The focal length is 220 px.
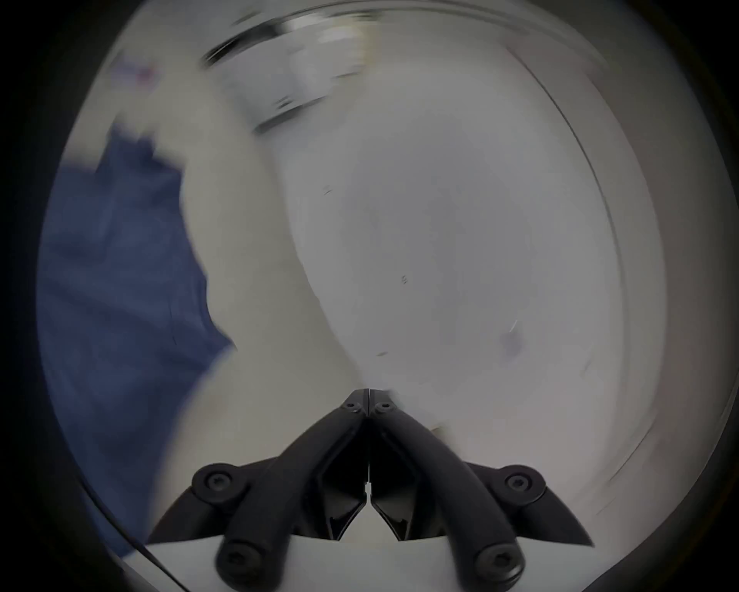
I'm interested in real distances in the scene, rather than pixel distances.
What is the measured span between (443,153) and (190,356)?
1467 mm

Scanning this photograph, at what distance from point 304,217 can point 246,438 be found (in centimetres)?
111.9

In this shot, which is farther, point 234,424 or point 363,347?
point 363,347

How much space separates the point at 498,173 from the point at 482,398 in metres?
1.49

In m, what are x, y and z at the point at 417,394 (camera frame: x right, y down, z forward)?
(0.295, 0.607, 1.253)

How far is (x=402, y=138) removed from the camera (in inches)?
42.98

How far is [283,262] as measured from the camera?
797mm

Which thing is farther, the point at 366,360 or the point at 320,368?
the point at 366,360

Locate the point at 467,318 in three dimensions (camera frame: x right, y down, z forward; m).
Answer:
(0.572, 0.128, 1.202)

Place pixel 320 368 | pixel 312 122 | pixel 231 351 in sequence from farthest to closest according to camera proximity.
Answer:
pixel 312 122 > pixel 320 368 > pixel 231 351

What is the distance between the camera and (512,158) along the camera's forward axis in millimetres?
1078

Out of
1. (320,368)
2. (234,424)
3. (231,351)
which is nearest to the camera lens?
(234,424)

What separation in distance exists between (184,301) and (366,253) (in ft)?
3.18

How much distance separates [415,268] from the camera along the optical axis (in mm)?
1175

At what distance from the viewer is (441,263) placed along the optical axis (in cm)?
117.1

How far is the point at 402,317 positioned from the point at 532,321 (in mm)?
907

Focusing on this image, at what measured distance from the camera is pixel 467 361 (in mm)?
1230

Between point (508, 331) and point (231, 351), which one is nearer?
point (231, 351)

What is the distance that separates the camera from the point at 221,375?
294 mm

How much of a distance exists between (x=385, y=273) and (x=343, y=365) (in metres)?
0.54

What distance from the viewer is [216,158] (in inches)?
17.85

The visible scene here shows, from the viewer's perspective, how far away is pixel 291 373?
0.50 m

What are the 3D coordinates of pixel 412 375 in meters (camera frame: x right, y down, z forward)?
(0.255, 0.474, 1.239)
